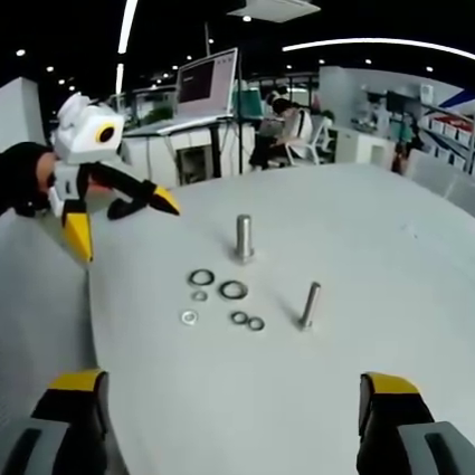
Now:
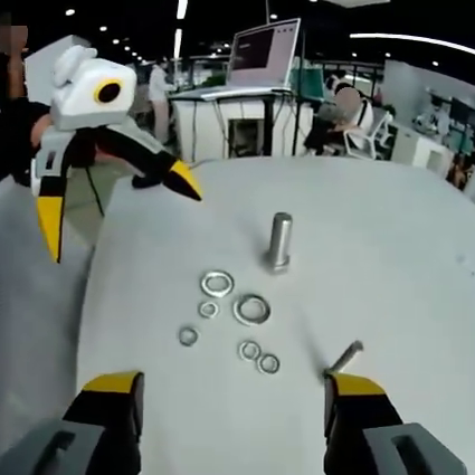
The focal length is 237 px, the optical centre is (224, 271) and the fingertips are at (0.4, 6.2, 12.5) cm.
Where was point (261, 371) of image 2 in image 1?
[249, 330]
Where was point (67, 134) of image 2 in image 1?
[74, 168]
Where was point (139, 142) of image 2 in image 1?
[127, 173]
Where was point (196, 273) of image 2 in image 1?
[183, 273]
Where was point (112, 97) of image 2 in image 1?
[108, 138]
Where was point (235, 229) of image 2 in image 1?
[206, 236]
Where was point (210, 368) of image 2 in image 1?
[210, 335]
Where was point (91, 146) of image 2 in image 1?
[86, 179]
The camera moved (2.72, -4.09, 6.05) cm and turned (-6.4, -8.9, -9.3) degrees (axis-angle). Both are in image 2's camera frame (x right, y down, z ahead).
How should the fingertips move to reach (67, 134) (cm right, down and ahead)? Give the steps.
Same point in image 1: (74, 168)
Lens distortion: too large to triangulate
Depth by eye ≈ 14.3 cm
Right of the camera ≈ -13.3 cm
Down from the camera ≈ -11.7 cm
From the fingertips = (right, down, depth) - fingertips = (-13.3, -11.7, 14.3) - (0.4, 6.2, 12.5) = (-13.7, -17.9, 1.8) cm
Would the fingertips close on that exact spot? no
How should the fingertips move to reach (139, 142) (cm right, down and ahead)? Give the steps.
Same point in image 1: (127, 173)
Lens distortion: large, but it mostly cancels out here
Corrected for the turn = (127, 173) rotated by (6.4, 8.9, 9.3) degrees = (182, 134)
Shift in x = 182 - 139 = 43 px
Pixels from centre = 182 - 224 = -42 px
Depth = (focal length * move right - pixels from centre * move ahead) / shift = (237 * 2.72 - (-42) * 6.05) / 43 = (644.64 - (-254.1)) / 43 = 898.74 / 43 = 20.9 cm
Right of the camera ≈ -8.9 cm
Down from the camera ≈ -13.5 cm
From the fingertips = (right, down, depth) - fingertips = (-8.9, -13.5, 20.9) - (0.4, 6.2, 12.5) = (-9.3, -19.7, 8.4) cm
Would the fingertips close on that exact spot? no
